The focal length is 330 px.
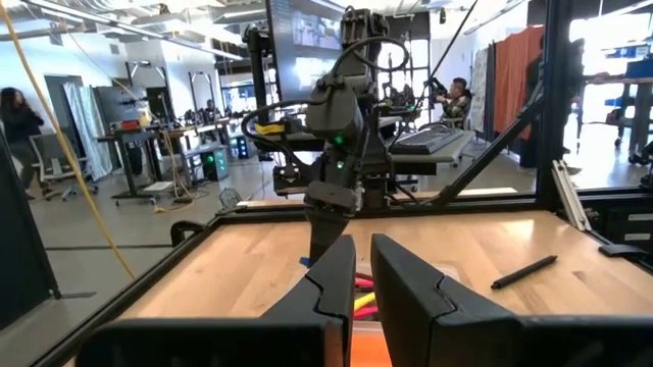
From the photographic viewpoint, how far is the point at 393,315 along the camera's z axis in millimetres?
81

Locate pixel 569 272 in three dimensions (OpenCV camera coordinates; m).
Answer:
(0.343, 0.123, 0.466)

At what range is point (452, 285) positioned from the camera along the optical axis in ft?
0.226

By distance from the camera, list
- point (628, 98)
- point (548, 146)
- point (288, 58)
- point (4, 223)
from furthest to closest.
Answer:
1. point (628, 98)
2. point (4, 223)
3. point (288, 58)
4. point (548, 146)

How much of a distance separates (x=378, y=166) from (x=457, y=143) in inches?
24.57

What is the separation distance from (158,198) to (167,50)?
7.302ft

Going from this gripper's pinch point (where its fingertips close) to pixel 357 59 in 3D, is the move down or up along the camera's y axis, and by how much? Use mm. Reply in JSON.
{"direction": "up", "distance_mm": 204}

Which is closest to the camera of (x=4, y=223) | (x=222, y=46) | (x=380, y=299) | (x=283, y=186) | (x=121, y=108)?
(x=380, y=299)

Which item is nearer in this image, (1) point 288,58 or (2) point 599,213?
(2) point 599,213

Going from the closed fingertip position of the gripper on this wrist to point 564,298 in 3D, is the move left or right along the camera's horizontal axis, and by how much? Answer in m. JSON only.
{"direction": "right", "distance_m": 0.287}

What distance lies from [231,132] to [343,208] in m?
4.880

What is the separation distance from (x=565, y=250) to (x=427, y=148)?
1.914 ft

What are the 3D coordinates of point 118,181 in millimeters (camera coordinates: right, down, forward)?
(-3099, -70, 4830)

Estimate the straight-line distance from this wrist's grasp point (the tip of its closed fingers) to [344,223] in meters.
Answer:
0.295

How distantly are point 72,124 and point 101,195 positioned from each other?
40.06 inches

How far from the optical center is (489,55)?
13.333ft

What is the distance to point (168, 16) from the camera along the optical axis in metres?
4.669

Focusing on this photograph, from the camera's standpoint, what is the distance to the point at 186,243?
2.189 feet

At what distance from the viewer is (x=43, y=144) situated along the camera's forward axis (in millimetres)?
4359

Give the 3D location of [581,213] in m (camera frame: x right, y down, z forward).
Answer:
(0.470, 0.050, 0.610)

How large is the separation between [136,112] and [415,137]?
4.361m

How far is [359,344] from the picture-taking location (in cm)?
35.1

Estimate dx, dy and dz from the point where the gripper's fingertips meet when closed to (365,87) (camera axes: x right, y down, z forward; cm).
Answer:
(3.9, -15.2, 33.2)

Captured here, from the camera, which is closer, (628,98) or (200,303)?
(200,303)

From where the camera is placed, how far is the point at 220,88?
4.957 meters

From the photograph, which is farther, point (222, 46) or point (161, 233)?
point (222, 46)

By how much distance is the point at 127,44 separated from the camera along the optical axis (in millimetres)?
4700
